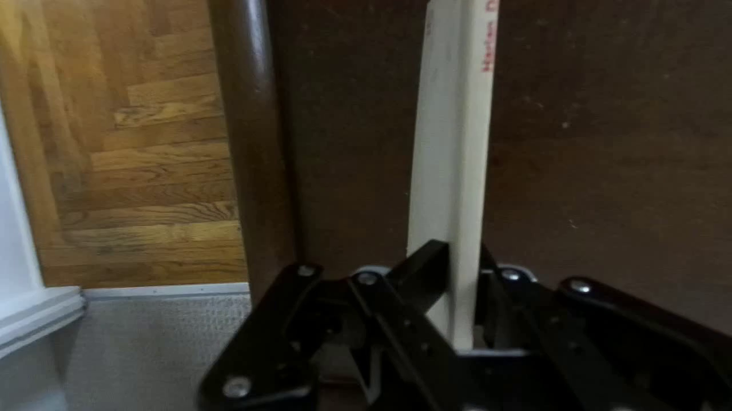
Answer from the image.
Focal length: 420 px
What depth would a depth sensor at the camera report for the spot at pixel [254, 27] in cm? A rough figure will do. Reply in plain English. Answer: I'd estimate 28 centimetres.
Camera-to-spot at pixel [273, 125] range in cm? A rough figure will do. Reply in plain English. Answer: The spot at pixel [273, 125] sits about 29 centimetres away.
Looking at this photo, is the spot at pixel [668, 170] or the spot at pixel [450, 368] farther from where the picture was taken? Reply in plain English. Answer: The spot at pixel [668, 170] lies farther out.
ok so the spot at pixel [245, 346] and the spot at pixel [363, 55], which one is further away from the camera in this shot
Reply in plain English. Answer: That's the spot at pixel [363, 55].
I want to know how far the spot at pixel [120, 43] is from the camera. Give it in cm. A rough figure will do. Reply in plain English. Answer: I'd say 108 centimetres.
